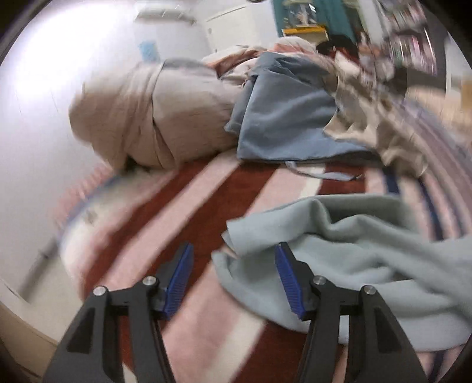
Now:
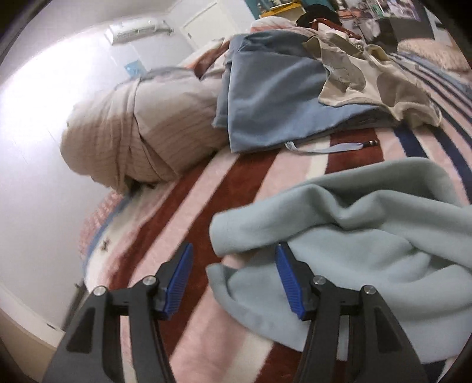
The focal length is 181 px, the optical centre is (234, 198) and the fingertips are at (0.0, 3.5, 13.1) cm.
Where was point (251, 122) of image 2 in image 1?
[261, 136]
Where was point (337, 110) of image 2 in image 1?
[337, 143]
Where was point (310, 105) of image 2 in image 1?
[315, 133]
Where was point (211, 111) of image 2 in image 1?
[227, 115]
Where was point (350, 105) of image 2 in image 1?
[348, 142]
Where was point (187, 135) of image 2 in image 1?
[198, 131]
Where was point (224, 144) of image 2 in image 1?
[228, 147]
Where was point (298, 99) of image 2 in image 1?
[307, 125]
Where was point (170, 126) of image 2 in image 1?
[184, 118]
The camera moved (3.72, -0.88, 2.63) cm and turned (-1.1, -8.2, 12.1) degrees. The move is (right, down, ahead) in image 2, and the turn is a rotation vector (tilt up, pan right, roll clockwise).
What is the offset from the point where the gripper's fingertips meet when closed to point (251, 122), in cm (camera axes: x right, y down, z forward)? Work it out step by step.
Match in image 1: (261, 136)
Lens distortion: small
With the camera's turn undone = (261, 136) rotated by (1.1, 8.2, -12.1) degrees = (274, 123)
Disparity in x = 274 - 251 = 23 px
Pixels from centre = 274 - 234 = 40 px
Depth = (focal length · move right - pixels from centre · move ahead) / disparity = (181 · 3.72 - 40 · 2.63) / 23 = (673.32 - 105.2) / 23 = 568.12 / 23 = 24.7 cm
Right of the camera ≈ 2.5 cm
Down from the camera ≈ -11.0 cm
Offset = (right, down, depth) - fingertips = (2.5, -11.0, 24.7) - (0.0, 3.5, 13.1) = (2.5, -14.5, 11.6) cm
If I closed now, would that point be between the fingertips? no
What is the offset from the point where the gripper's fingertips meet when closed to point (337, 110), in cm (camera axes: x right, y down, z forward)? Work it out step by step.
Match in image 1: (337, 143)
Lens distortion: too large to triangulate
Depth ≈ 21.1 cm
Right of the camera ≈ 15.2 cm
Down from the camera ≈ -13.0 cm
Offset = (right, down, depth) - fingertips = (15.2, -13.0, 21.1) - (0.0, 3.5, 13.1) = (15.2, -16.5, 8.0) cm
If I closed now, would that point be between the fingertips? no
